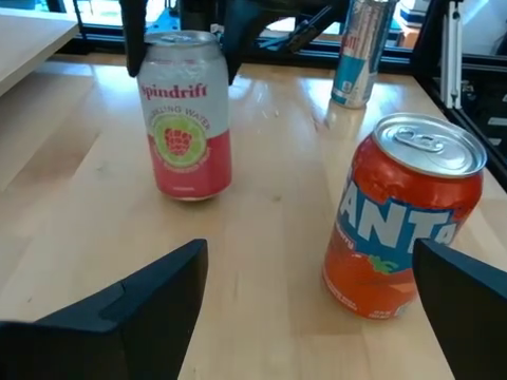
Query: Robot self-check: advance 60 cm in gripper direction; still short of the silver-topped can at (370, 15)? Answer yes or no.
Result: no
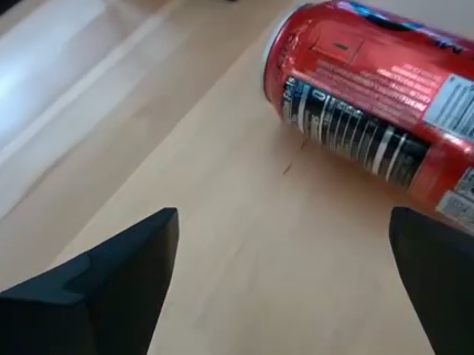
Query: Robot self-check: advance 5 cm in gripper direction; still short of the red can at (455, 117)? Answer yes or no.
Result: no
